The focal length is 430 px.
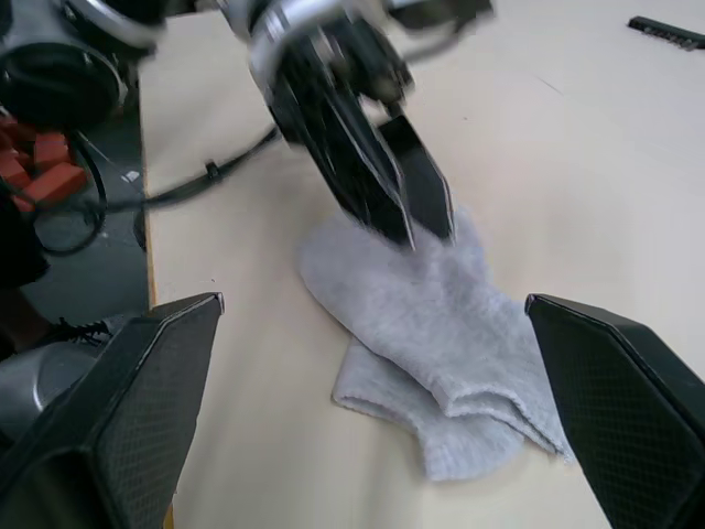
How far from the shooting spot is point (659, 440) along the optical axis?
61mm

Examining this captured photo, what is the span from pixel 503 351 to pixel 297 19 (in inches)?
6.93

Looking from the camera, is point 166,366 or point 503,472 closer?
point 166,366

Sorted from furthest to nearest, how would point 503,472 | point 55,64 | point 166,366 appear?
point 55,64
point 503,472
point 166,366

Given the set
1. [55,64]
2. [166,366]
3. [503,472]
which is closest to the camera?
[166,366]

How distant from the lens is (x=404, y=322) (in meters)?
0.23

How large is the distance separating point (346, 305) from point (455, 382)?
73 mm

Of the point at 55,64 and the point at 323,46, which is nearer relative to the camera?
the point at 323,46

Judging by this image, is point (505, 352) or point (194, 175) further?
point (194, 175)

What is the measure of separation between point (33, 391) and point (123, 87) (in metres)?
0.22

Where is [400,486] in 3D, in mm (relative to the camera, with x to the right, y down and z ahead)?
(20, 93, 177)

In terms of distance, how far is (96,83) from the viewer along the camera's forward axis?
271 millimetres

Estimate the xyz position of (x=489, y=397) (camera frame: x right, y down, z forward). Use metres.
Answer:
(0.062, 0.062, 0.194)

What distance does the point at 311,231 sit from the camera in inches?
11.23

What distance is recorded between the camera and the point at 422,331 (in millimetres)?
224

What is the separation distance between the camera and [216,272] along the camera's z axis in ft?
0.89

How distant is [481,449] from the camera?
18.0 cm

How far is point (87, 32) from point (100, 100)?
41 millimetres

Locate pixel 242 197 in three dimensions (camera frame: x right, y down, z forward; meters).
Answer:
(-0.082, -0.047, 0.321)

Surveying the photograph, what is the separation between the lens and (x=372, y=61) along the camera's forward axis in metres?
0.18

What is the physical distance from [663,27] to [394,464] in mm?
523

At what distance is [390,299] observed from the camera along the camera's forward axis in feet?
0.79

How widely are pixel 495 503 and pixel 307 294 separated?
0.458 feet
